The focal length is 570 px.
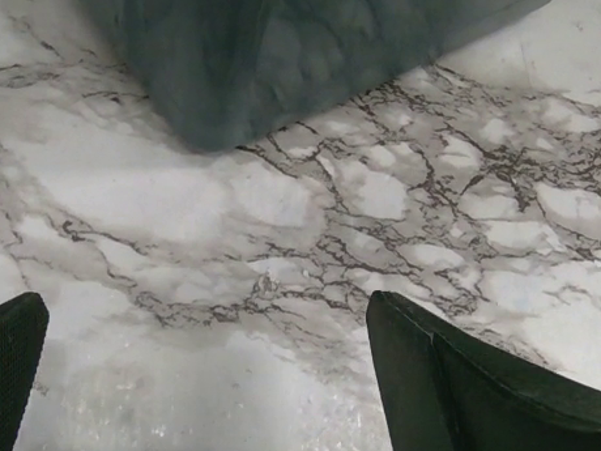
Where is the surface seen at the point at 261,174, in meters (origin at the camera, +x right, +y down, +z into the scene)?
(-0.016, -0.020, 0.220)

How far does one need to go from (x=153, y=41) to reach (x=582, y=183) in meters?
0.20

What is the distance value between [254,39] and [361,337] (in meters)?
0.11

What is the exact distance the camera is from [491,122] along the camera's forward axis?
0.865 feet

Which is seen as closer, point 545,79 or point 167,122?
point 167,122

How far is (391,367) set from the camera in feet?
0.44

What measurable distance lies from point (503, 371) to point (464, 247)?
0.14 m

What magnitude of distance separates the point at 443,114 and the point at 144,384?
17.0 centimetres

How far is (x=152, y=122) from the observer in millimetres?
215

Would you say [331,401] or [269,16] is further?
[331,401]

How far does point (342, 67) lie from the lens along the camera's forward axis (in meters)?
0.21

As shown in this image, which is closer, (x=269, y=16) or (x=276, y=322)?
(x=269, y=16)

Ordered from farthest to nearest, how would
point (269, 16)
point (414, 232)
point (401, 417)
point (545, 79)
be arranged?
point (545, 79)
point (414, 232)
point (269, 16)
point (401, 417)

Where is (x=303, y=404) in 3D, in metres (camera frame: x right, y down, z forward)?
(0.001, 0.060, 0.190)

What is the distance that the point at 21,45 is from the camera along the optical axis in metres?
0.21

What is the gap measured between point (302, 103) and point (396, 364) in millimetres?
116

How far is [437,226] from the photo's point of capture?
0.765 ft

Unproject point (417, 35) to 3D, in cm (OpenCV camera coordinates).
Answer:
(4.4, -7.2, 22.3)

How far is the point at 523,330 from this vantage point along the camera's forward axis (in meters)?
0.23

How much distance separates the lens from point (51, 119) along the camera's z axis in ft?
0.67

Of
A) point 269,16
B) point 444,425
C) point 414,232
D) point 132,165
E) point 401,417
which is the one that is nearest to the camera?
point 444,425

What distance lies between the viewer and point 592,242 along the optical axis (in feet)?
0.83

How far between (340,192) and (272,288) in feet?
0.16
